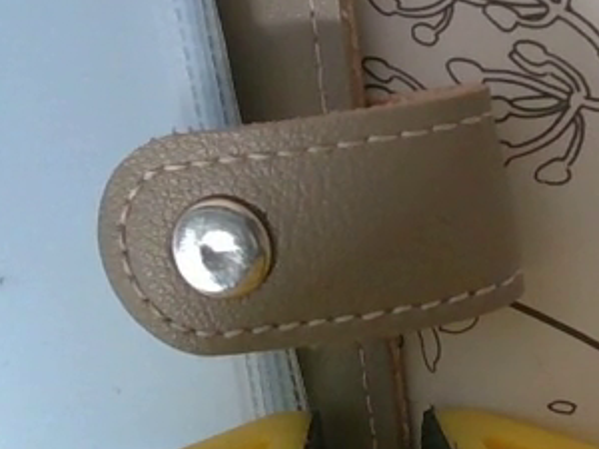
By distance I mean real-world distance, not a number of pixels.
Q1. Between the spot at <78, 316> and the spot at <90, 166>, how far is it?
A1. 2cm

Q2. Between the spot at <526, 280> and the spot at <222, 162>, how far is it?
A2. 4cm

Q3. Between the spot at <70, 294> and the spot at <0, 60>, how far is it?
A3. 3cm

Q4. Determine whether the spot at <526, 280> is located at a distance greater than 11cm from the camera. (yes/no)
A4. no

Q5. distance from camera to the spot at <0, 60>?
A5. 9cm

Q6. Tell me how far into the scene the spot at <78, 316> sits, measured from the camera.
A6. 10cm

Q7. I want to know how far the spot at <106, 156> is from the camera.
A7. 9cm

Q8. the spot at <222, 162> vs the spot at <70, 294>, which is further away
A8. the spot at <70, 294>

